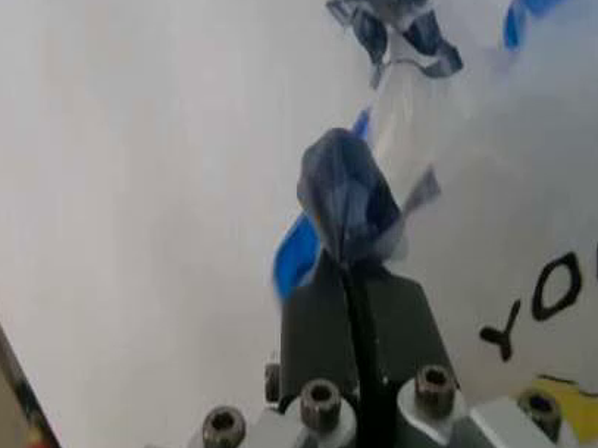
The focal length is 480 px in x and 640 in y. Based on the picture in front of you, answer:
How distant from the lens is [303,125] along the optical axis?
1.484ft

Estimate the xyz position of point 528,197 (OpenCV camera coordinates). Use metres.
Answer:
(0.171, -0.014, 0.358)

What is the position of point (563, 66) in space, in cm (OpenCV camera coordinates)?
(17.8, -7.9, 32.8)

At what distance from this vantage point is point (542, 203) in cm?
35.7

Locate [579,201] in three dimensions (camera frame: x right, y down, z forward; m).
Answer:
(0.204, -0.012, 0.348)

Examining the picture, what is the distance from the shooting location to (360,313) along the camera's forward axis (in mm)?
116

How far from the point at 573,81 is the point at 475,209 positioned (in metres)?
0.090

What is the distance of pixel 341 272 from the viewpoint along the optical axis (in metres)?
0.128

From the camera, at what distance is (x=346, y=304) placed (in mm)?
117

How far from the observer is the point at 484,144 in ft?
1.186

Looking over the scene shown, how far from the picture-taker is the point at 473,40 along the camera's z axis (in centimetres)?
36.2

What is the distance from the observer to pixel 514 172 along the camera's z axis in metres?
0.357

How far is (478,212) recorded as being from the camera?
1.200 ft
